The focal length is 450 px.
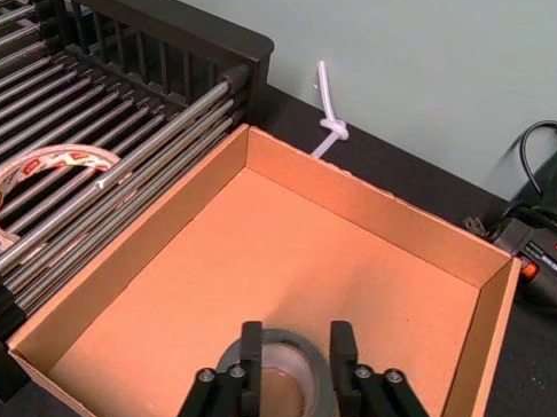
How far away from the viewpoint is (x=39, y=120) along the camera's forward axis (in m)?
0.34

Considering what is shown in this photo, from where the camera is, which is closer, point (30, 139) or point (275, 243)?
point (275, 243)

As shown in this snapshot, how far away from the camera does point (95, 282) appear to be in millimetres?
236

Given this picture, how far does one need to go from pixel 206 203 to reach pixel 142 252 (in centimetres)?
6.4

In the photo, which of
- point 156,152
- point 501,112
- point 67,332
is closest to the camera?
point 67,332

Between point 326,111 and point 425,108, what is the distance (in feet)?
0.27

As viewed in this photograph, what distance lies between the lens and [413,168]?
366 millimetres

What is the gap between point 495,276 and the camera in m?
0.28

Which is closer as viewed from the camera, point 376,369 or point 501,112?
point 376,369

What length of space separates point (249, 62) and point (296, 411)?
0.21 metres

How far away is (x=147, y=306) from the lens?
0.26 meters

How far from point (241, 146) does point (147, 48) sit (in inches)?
4.63

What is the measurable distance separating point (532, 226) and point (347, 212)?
11.8 cm

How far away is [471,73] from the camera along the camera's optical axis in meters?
0.32

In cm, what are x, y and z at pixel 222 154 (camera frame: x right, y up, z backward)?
(-3.7, 3.6, -30.1)

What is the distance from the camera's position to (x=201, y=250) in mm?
292

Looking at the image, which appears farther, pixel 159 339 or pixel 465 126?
pixel 465 126

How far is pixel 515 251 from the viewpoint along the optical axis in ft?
0.90

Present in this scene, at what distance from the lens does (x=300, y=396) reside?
0.24 meters

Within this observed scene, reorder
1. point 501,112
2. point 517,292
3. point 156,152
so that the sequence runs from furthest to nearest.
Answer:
point 501,112 → point 517,292 → point 156,152

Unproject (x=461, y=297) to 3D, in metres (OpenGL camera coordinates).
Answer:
(0.118, -0.057, -0.290)

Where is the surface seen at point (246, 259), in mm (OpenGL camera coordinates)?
(-20, -33, -291)

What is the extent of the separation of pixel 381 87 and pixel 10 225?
0.941ft
